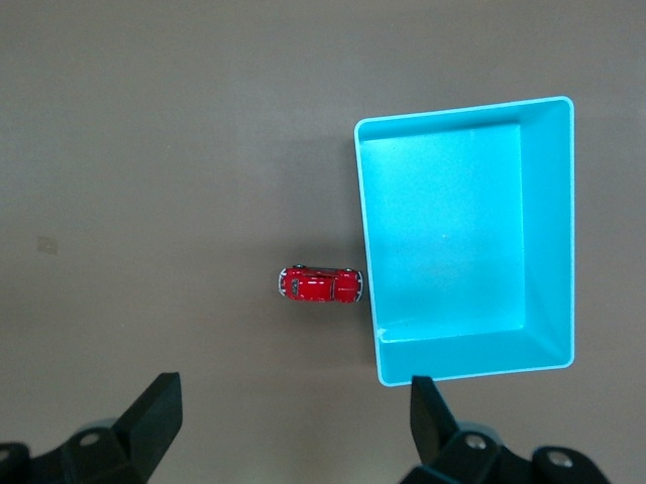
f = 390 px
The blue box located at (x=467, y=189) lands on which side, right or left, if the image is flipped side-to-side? left
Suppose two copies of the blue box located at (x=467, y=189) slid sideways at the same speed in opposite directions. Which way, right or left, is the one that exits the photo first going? right
